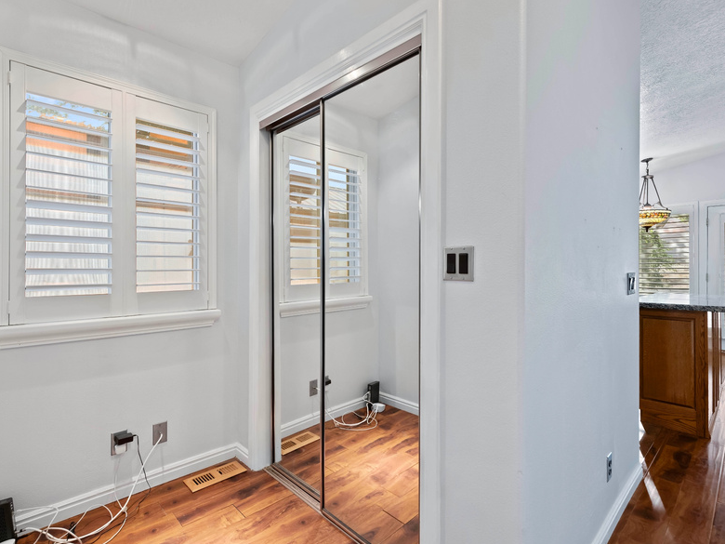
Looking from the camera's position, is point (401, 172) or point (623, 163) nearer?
point (401, 172)

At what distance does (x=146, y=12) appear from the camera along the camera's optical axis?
2.01 meters

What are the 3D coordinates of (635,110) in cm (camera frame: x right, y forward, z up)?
(147, 204, 87)

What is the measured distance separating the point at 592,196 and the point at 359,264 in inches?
40.6

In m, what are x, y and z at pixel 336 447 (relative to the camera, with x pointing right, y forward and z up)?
(-0.13, 1.95, -0.90)

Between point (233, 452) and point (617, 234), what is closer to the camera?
point (617, 234)

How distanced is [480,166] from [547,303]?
0.48m

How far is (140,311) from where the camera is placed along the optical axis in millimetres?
2113

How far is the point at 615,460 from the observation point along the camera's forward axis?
1.81 meters

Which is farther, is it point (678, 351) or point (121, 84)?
point (678, 351)

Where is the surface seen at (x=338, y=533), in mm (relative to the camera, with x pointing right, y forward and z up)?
(-106, 1760, -1206)

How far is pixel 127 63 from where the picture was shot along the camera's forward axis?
2.10 meters

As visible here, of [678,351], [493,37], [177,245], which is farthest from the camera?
[678,351]

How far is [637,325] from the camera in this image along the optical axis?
210 centimetres

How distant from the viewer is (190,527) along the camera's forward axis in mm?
1830

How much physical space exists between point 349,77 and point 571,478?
6.04ft

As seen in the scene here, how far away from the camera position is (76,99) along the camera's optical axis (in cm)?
193

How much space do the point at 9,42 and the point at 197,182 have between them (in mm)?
946

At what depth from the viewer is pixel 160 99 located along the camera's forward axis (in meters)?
2.19

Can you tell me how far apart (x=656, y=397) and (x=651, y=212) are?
1.82 m

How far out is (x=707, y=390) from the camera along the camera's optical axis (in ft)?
8.37

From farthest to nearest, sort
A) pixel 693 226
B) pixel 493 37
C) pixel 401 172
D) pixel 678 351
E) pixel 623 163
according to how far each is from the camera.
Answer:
pixel 693 226
pixel 678 351
pixel 623 163
pixel 401 172
pixel 493 37

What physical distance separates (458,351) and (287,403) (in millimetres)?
1383
